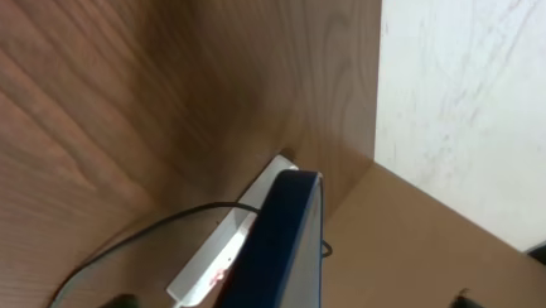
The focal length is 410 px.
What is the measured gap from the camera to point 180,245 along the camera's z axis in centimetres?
43.4

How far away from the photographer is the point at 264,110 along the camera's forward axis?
1.361 feet

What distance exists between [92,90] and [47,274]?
147mm

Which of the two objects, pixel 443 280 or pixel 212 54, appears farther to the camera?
pixel 443 280

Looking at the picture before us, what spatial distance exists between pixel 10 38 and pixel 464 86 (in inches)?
18.89

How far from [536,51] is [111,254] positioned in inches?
17.23

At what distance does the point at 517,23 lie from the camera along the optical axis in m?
0.381

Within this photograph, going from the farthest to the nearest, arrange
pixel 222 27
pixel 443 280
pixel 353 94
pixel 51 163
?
1. pixel 443 280
2. pixel 353 94
3. pixel 222 27
4. pixel 51 163

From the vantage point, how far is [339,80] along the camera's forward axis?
52.5 centimetres

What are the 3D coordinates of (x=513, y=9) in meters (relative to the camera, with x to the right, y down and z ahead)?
(0.224, -0.135, 0.372)

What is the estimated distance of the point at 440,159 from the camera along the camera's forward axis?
71.0 centimetres

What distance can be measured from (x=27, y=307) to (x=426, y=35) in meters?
0.478

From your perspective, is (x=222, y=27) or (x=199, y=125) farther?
(x=199, y=125)

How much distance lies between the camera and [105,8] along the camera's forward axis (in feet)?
0.737

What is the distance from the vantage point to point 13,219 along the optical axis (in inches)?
9.90

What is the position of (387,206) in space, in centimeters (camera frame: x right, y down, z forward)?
(25.2, 11.5, 88.1)

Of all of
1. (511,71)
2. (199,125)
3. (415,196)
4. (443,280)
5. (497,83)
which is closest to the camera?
(199,125)

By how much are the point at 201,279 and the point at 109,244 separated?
15.2cm

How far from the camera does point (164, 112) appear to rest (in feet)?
0.998

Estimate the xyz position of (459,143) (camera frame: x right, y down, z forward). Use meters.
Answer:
(0.292, -0.017, 0.625)

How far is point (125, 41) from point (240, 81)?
126 mm

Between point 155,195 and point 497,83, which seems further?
point 497,83

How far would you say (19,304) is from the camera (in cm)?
29.5
